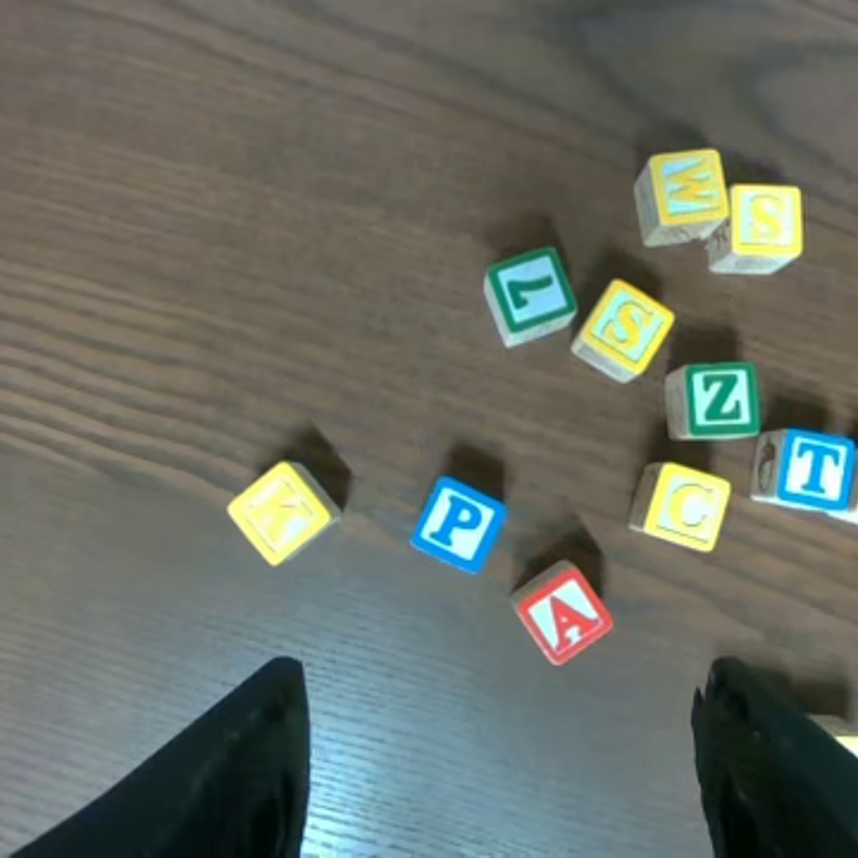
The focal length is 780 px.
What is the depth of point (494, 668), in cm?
33.4
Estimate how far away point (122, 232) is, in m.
0.340
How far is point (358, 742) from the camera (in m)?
0.329
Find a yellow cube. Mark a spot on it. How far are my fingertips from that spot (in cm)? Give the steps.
Where the fingertips would meet: at (488, 703), depth ≈ 9.5 cm
Yellow cube: at (282, 511), depth ≈ 30.4 cm
Ahead = object depth - fingertip depth = 30.4 - 9.5 = 20.9 cm
Right of the fingertips ≈ -8.3 cm
Down from the fingertips ≈ -0.2 cm
Distance = sqrt(ahead^2 + right^2 + down^2) = sqrt(20.9^2 + (-8.3)^2 + (-0.2)^2) = 22.5 cm
